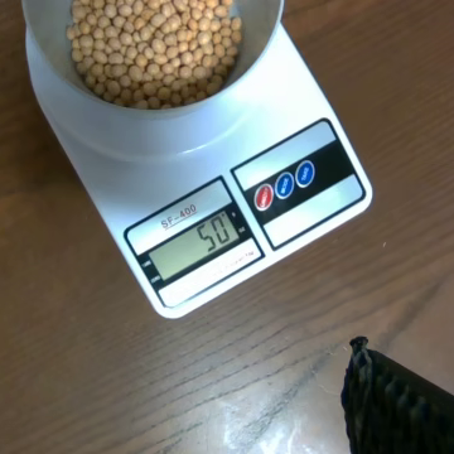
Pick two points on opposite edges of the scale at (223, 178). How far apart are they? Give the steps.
True span ≈ 15.0 cm
Opposite edges: (79, 173), (299, 55)
Apparent span = √((299 - 79)² + (173 - 55)²) = 250 px
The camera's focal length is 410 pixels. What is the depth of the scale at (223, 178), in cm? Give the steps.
Distance from the camera = focal length × true span / apparent span = 410 × 15.0 / 250 = 24.6 cm
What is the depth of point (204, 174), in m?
0.242
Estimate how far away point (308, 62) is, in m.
0.270
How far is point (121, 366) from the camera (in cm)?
25.6
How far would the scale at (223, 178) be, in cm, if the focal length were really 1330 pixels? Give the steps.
Distance from the camera = focal length × true span / apparent span = 1330 × 15.0 / 250 = 79.8 cm
